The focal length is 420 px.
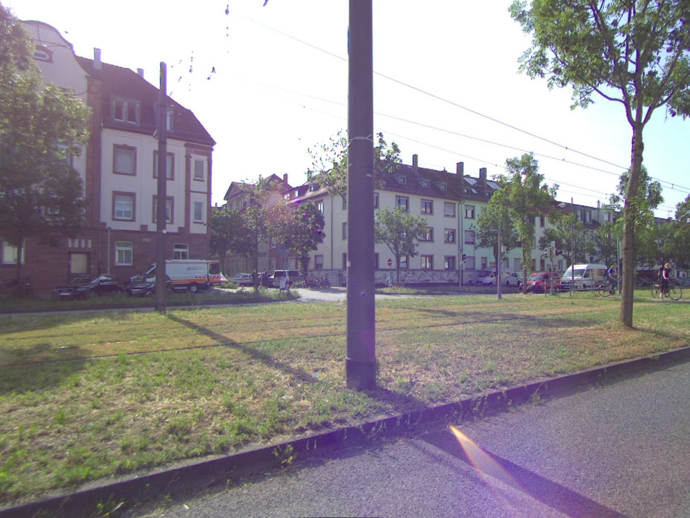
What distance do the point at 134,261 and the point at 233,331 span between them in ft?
89.7

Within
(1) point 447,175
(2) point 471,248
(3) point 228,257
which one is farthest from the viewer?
(3) point 228,257

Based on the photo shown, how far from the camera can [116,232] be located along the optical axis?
3194 centimetres

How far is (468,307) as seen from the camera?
14.5 metres

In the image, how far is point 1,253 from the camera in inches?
1107

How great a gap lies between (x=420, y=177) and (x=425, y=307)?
126 ft

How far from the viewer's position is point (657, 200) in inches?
1292

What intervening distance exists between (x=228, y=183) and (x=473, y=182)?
139 feet

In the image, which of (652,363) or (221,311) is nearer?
(652,363)

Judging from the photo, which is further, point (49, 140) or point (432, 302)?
point (432, 302)

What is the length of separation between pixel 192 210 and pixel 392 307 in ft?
84.0

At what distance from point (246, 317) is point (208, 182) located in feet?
88.1

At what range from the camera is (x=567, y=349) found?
679cm

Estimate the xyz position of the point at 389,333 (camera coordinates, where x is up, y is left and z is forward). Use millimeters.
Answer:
(-1466, -899, 8669)

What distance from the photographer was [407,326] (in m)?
9.84

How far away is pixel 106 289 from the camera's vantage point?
21.8m

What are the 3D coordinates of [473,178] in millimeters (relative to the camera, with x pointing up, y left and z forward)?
(11172, -18559, 61458)

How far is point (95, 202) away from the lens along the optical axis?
3094 centimetres

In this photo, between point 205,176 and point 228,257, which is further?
point 228,257

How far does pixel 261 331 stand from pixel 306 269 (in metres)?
43.5

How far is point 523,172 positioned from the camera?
2641 centimetres

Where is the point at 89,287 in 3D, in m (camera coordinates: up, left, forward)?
(-1.40, 13.05, 21.56)

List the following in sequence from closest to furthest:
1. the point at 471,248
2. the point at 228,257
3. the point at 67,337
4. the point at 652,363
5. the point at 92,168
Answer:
the point at 652,363, the point at 67,337, the point at 92,168, the point at 471,248, the point at 228,257
